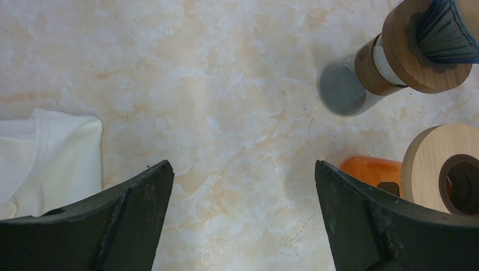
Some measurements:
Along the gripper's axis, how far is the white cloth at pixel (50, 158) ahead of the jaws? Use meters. 0.048 m in the pointing direction.
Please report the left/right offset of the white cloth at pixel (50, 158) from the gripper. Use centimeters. Around 18.1 cm left.
